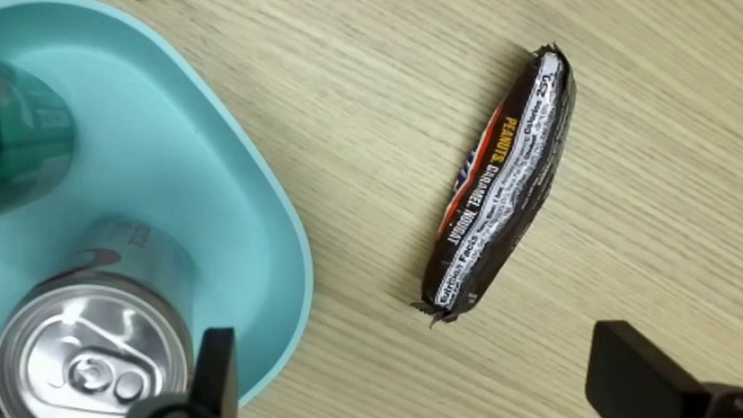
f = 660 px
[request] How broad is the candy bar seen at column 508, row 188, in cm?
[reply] 3.7 centimeters.
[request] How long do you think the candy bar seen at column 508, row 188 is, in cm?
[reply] 11.4 centimeters.
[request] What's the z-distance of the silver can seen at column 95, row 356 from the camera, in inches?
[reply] 7.3 inches.
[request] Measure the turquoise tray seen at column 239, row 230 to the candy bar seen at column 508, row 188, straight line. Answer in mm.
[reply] 115 millimeters.
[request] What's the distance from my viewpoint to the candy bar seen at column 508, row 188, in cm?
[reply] 27.3 centimeters.
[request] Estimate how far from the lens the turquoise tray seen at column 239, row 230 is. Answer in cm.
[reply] 29.0 centimeters.
